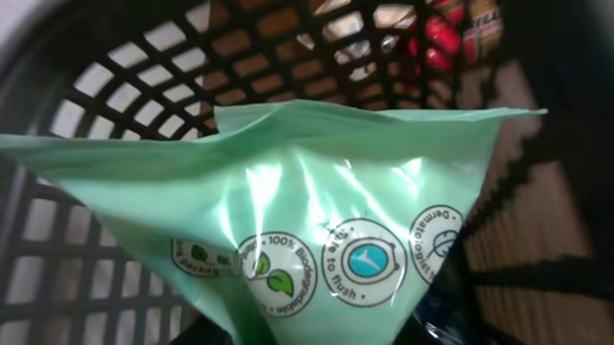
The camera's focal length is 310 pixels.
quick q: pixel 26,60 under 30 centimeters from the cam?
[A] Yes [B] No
[A] Yes
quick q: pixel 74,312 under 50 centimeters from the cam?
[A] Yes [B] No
[A] Yes
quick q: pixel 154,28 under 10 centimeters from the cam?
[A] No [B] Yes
[A] No
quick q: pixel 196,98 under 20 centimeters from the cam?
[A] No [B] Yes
[A] No
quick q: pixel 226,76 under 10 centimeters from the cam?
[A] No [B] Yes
[A] No
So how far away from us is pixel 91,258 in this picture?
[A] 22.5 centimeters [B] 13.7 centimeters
[A] 22.5 centimeters
